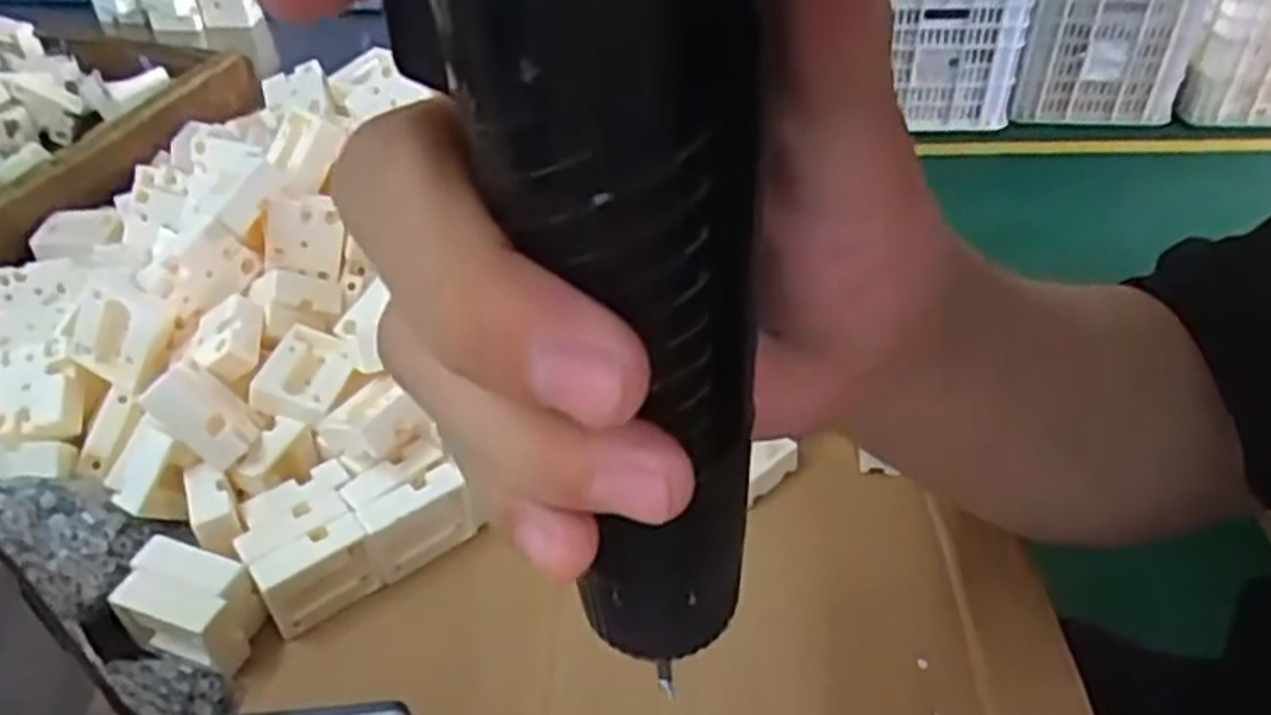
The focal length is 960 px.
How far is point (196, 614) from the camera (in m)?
0.289
